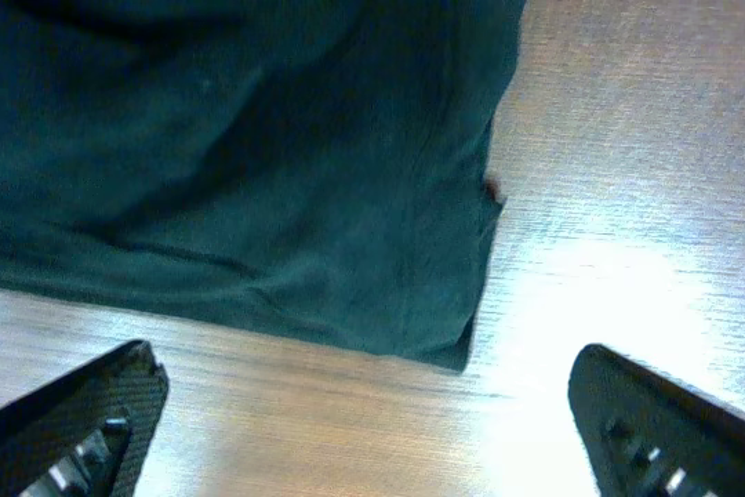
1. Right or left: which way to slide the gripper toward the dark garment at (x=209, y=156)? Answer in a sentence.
With respect to the fingers, the dark garment at (x=209, y=156) is located on the left.
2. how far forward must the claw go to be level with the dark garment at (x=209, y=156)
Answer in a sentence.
Along the tool axis, the dark garment at (x=209, y=156) sits beyond the tool tip by 77 mm.
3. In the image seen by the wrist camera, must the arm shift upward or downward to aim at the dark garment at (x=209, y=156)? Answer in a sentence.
In the camera picture, the jaws need to travel toward the dark garment at (x=209, y=156) by going up.
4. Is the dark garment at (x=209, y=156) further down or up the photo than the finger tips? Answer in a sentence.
In the photo, the dark garment at (x=209, y=156) appears further up.
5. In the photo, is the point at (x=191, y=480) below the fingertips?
Yes.
